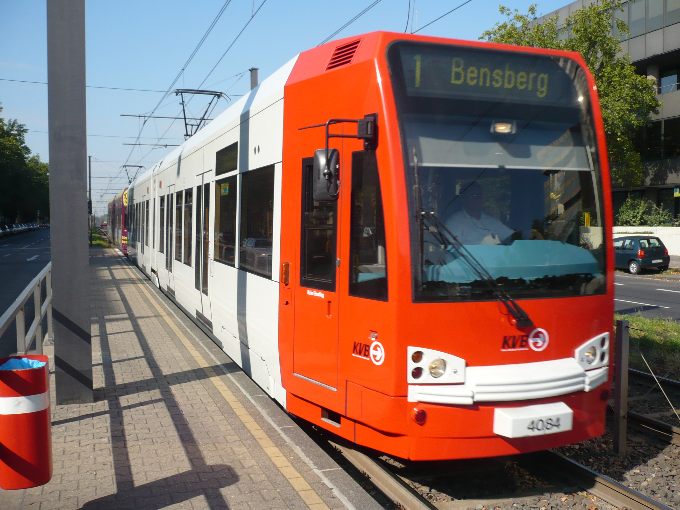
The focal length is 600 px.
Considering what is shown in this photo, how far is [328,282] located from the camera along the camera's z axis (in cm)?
470

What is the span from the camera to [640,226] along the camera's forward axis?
33.8 metres

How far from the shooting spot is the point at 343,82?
4617mm

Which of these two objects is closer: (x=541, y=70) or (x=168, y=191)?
(x=541, y=70)

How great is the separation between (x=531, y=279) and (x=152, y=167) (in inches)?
556

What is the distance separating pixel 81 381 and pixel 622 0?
1508 inches

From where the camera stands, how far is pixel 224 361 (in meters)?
8.26

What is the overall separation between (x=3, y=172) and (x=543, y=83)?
59.5m

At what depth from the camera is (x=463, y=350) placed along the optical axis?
13.2 ft

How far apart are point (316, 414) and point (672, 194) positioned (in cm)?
3695

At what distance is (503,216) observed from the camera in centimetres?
424

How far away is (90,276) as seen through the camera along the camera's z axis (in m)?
19.6

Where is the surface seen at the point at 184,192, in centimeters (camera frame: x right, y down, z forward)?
(-277, -111, 1074)

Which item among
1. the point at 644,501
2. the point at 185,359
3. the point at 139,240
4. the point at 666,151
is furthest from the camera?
the point at 666,151

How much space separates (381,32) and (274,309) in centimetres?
265

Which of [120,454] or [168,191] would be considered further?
[168,191]

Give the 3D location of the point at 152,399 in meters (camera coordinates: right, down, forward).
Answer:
(-1.97, 1.52, 6.34)

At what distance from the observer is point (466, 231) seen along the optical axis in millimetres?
4148

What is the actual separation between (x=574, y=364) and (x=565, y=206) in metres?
1.15

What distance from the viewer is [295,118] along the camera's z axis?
527cm

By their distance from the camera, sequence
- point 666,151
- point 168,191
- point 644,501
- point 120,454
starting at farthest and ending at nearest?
point 666,151 > point 168,191 > point 120,454 > point 644,501

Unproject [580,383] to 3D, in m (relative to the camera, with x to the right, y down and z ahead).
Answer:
(1.70, 0.91, 4.25)

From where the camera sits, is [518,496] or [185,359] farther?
[185,359]
